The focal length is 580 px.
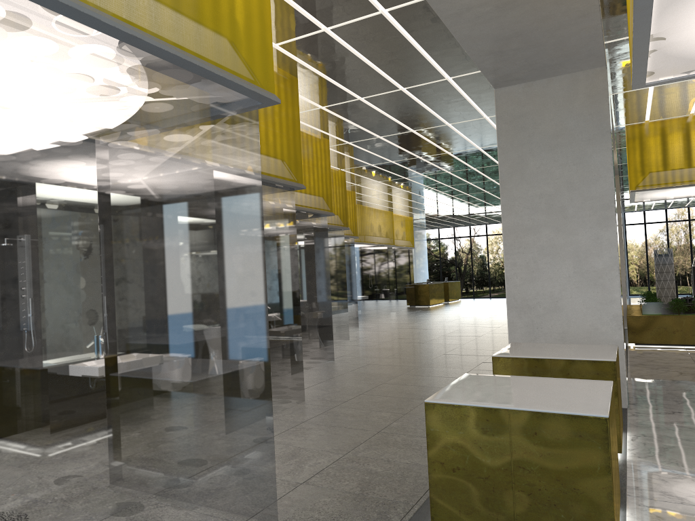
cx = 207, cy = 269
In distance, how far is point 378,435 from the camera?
802cm

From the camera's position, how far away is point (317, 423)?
883 cm

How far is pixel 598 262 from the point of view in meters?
9.19

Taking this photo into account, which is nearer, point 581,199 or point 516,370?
point 516,370

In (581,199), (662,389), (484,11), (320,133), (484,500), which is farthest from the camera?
(320,133)

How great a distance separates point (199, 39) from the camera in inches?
175

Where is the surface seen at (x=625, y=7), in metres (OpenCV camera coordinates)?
(6.00, -3.74, 8.29)

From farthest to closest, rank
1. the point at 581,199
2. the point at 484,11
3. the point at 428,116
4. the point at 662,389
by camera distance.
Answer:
1. the point at 428,116
2. the point at 662,389
3. the point at 581,199
4. the point at 484,11

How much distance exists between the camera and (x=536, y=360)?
7017mm

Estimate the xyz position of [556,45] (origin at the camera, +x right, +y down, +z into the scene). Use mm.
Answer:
(4967, -3165, 8198)

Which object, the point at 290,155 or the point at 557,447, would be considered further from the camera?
the point at 290,155

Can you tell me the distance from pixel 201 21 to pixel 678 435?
7888 mm

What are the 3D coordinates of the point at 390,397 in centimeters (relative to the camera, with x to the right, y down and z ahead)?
(331, 232, 1046)

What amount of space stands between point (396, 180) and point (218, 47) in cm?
1961

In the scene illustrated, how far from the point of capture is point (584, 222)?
930cm

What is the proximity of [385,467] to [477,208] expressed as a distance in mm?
31377

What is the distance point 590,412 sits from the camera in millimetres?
4261

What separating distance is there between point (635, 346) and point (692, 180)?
4.51 meters

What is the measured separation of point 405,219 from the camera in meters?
36.9

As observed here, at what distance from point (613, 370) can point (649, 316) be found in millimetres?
11310

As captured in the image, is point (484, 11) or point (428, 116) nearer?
point (484, 11)

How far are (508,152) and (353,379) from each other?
17.8 feet

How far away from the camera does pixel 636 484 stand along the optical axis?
5.87m
